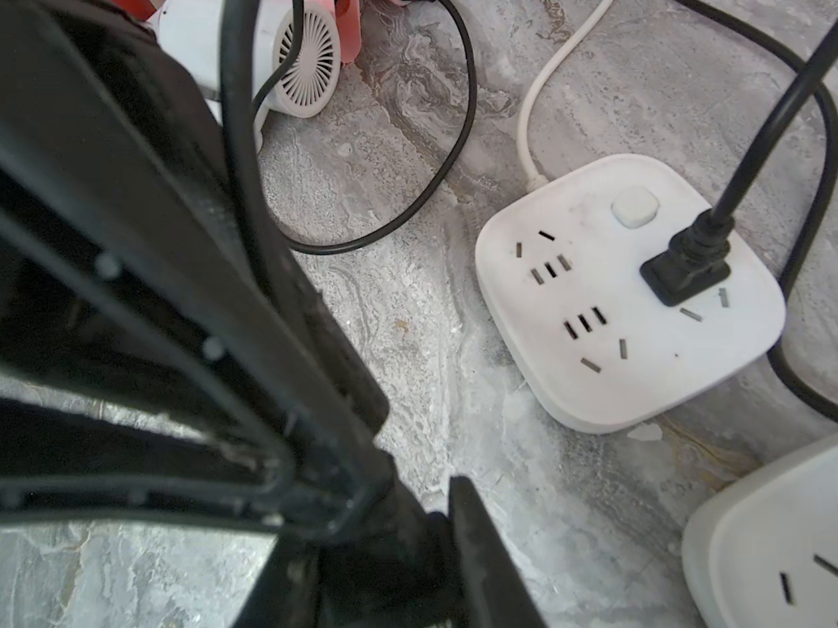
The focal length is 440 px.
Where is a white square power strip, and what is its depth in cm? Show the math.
Position in the image: (613, 357)
Edges: (565, 175), (688, 398)
Size in the image = √((688 - 565)² + (398 - 175)²) = 255 px
Physical size ≈ 9.9 cm
Depth = focal length × physical size / size in the image = 440 × 9.9 / 255 = 17.1 cm
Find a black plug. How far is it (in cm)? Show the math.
Position in the image: (683, 271)
Edges: (655, 293), (732, 230)
Size in the image = √((732 - 655)² + (293 - 230)²) = 99 px
Physical size ≈ 3.7 cm
Depth = focal length × physical size / size in the image = 440 × 3.7 / 99 = 16.4 cm
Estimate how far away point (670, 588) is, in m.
0.159
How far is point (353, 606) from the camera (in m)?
0.066
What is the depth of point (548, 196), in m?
0.205
